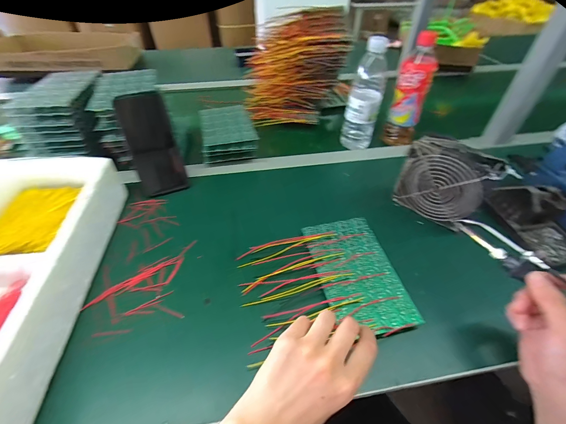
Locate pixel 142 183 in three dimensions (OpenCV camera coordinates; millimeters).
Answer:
(-247, -49, 483)

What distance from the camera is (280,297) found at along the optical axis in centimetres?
36.2

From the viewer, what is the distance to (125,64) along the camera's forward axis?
3.011 feet

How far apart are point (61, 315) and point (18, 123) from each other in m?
0.386

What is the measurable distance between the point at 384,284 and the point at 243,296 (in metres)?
0.187

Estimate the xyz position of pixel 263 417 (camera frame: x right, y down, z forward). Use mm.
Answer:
(-15, 162, 216)

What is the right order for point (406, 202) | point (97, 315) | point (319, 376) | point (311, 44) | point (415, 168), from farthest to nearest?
point (311, 44)
point (406, 202)
point (415, 168)
point (97, 315)
point (319, 376)

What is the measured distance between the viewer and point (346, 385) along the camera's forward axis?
21.7 centimetres

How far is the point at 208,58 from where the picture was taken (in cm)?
182.7

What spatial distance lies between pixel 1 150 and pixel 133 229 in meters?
0.452

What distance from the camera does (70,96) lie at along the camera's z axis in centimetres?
48.1

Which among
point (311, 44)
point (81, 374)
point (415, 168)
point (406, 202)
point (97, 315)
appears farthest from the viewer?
point (311, 44)

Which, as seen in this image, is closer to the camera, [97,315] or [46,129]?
[97,315]

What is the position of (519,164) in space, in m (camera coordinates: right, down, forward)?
(0.433, -0.086, 0.505)

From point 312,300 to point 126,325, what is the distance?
0.760ft

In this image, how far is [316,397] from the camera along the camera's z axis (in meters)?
0.215

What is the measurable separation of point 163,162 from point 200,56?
1653 mm

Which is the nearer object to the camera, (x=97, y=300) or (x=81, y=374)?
(x=81, y=374)

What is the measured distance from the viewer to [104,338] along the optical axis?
0.325 metres

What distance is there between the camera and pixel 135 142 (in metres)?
0.460

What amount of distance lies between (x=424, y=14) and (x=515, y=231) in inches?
29.64

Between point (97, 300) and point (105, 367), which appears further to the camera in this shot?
point (97, 300)

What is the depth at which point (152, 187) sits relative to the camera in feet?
1.599
